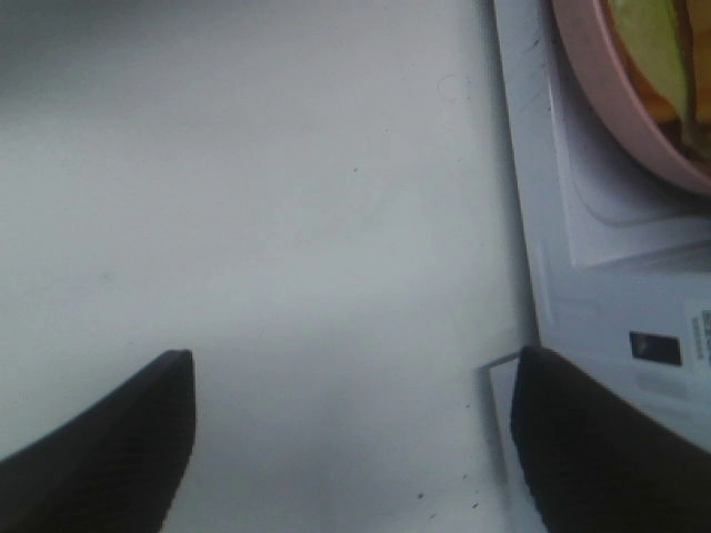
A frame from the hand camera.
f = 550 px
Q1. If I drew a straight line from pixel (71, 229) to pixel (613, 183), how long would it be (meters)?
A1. I get 0.242 meters.

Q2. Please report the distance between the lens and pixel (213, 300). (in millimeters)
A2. That's 238 millimeters.

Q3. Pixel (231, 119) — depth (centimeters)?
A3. Roughly 24.4 centimeters.

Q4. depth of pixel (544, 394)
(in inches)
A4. Maybe 4.1 inches.

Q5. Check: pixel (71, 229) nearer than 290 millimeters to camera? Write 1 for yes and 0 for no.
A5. 1

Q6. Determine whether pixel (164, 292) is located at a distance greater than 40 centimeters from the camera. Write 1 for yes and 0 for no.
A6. 0

